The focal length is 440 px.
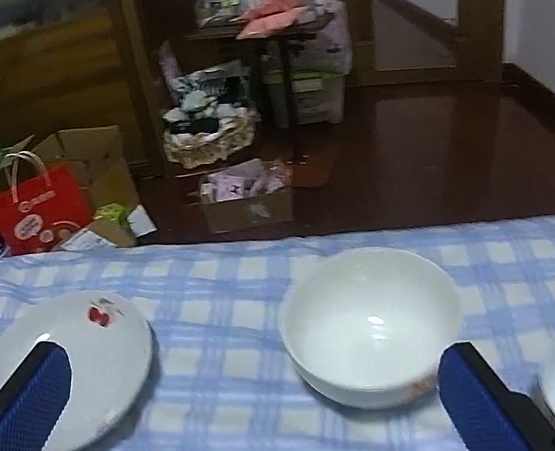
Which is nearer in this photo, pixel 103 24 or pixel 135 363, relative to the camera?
pixel 135 363

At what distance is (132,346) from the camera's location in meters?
0.38

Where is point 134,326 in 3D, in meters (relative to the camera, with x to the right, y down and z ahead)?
(-0.132, 0.094, 0.388)

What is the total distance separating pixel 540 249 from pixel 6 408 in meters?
0.46

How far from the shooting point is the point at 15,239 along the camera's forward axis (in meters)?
0.95

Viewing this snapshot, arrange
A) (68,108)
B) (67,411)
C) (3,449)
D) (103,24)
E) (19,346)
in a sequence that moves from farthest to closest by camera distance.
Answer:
(68,108) → (103,24) → (19,346) → (67,411) → (3,449)

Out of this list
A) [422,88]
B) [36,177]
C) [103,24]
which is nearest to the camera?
[36,177]

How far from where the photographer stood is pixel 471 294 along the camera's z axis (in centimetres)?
37.2

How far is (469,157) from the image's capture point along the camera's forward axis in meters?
1.43

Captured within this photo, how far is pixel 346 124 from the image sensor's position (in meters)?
1.66

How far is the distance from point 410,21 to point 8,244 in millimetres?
1803

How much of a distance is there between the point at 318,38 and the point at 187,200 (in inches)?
26.78

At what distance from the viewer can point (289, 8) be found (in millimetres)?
1028

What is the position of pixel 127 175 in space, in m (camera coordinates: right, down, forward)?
(-0.447, -0.150, 1.270)

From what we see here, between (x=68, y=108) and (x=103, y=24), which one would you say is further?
(x=68, y=108)

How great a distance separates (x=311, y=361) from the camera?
0.33 meters

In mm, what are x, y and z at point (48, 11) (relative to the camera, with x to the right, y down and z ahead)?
(-735, -696, 1177)

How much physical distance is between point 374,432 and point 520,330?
0.508 feet

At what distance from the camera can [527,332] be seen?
329mm

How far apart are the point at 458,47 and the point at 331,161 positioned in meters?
0.99

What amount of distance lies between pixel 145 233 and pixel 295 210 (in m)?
0.43

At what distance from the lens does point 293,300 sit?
13.48 inches

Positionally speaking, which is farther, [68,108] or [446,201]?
[68,108]
